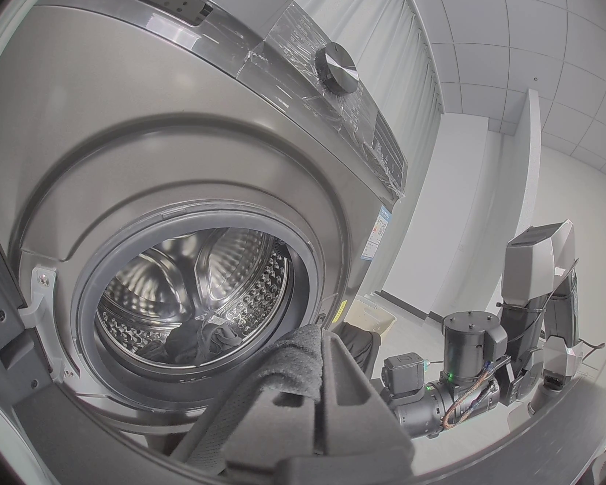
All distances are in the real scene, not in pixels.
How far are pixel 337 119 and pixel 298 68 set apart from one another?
74 mm

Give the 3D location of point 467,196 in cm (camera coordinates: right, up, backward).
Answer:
(205.8, 56.2, -184.7)

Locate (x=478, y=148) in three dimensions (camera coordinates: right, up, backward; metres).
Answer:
(2.339, 1.243, -1.735)

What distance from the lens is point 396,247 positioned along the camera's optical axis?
86.89 inches

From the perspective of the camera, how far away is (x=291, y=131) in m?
0.17

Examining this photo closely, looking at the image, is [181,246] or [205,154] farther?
[181,246]

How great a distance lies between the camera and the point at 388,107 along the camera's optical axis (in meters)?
1.13

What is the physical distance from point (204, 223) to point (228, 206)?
0.089 ft

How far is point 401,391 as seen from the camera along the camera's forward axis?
14.5 centimetres

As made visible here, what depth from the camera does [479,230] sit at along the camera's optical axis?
1.79 meters

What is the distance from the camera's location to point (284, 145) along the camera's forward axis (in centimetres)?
17.4

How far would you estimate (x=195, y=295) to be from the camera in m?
0.49

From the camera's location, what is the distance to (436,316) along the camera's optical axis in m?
2.06

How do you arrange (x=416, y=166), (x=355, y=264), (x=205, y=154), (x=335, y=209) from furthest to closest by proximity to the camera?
(x=416, y=166)
(x=355, y=264)
(x=335, y=209)
(x=205, y=154)

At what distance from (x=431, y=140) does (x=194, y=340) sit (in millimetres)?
2965

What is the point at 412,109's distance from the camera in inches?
54.64

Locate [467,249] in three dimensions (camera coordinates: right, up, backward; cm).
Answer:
(203.9, -10.6, -187.5)

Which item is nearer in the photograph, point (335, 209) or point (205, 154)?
point (205, 154)

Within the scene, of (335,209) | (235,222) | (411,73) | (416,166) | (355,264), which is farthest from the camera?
(416,166)

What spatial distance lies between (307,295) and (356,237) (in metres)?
0.13

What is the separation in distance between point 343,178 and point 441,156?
2.80m

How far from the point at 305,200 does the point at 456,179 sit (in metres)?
2.73

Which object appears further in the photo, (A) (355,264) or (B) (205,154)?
(A) (355,264)
